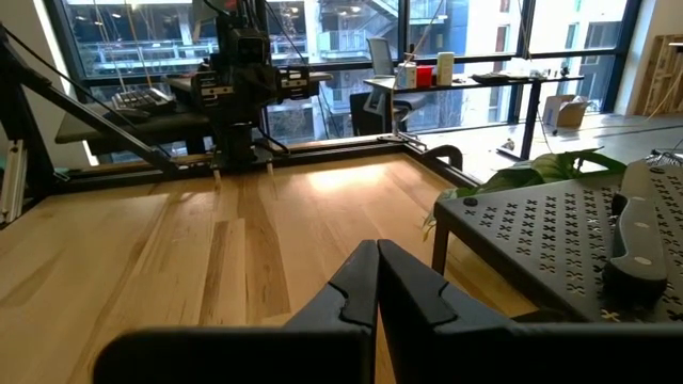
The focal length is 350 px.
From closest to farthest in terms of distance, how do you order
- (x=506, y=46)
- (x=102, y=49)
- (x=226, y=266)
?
(x=226, y=266)
(x=102, y=49)
(x=506, y=46)

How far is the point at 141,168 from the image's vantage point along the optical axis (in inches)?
28.24

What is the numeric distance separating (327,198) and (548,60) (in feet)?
16.28

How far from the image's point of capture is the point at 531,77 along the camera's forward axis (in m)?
2.71

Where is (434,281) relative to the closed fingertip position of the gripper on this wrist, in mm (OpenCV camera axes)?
(8, 1, -35)

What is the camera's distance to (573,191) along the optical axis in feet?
0.79

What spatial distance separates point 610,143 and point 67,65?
5.31 meters

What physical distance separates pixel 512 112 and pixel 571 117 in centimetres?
77.5

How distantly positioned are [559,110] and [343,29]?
297.7 centimetres

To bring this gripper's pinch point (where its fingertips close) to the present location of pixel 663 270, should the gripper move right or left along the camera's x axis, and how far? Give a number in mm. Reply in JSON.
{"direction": "right", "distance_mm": 122}

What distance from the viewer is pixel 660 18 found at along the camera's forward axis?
14.036ft

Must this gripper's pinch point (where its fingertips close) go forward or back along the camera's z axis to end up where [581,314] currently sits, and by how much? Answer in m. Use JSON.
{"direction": "forward", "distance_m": 0.027}

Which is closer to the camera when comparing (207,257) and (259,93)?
(207,257)

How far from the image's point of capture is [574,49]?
4.48 metres

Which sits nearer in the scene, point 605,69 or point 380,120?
point 380,120

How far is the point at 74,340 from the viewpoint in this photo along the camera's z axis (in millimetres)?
310

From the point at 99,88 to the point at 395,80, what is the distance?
8.936 feet

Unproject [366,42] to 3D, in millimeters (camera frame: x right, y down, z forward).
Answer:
(199, -1619, 3728)

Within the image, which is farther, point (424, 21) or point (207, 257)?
point (424, 21)

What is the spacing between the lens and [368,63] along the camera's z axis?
3.81 meters

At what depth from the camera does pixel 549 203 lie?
0.23 m

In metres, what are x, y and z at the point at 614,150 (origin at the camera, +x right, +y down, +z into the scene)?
(2.662, -0.405, 3.416)

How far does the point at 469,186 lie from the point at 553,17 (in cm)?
482.3

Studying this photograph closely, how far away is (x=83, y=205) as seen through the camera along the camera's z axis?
0.59m

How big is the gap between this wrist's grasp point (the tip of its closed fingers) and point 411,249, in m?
0.34

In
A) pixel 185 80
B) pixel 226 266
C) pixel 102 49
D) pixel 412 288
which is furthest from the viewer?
pixel 102 49

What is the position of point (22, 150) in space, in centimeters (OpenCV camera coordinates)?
(-56.5, -7.0, 59.2)
